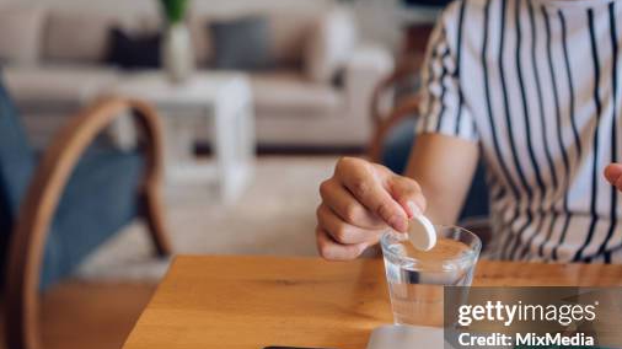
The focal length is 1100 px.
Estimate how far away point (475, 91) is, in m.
1.209
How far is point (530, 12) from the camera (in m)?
1.184
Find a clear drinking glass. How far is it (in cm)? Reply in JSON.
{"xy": [427, 273], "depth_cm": 89.6}
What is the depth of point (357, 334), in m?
0.902
